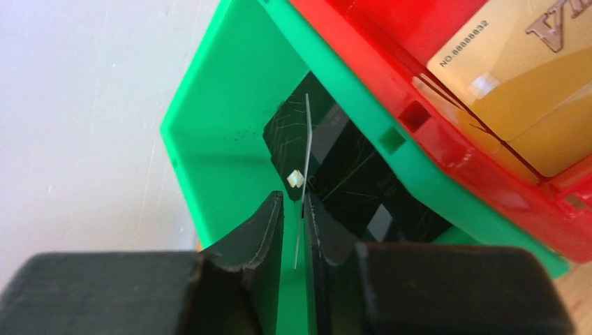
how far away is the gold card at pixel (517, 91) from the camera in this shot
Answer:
12.5 cm
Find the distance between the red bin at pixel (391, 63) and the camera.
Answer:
9.2 cm
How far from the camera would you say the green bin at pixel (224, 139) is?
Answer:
21.9 cm
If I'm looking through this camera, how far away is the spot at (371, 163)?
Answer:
17.4 cm
